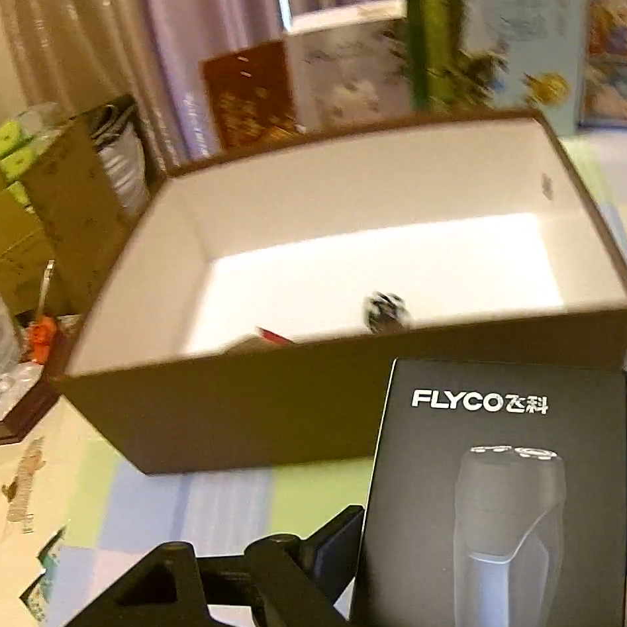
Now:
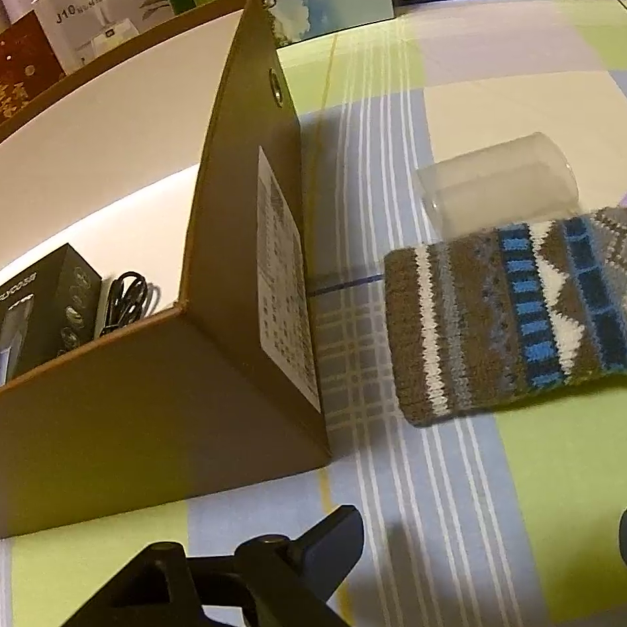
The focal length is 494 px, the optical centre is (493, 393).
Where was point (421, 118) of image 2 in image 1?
[619, 226]
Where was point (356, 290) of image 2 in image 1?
hidden
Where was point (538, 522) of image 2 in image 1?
out of view
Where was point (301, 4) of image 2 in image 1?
hidden
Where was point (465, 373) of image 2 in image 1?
out of view
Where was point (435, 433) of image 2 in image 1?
out of view
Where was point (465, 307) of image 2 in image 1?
out of view
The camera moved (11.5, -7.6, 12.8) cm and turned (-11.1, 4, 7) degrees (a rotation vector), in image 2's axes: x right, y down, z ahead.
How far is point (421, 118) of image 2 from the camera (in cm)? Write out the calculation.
Same point in image 1: (619, 226)
Lens distortion: too large to triangulate
Depth ≈ 29.2 cm
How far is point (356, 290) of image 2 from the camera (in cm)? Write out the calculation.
Same point in image 1: hidden, so can't triangulate
Depth ≈ 23.3 cm
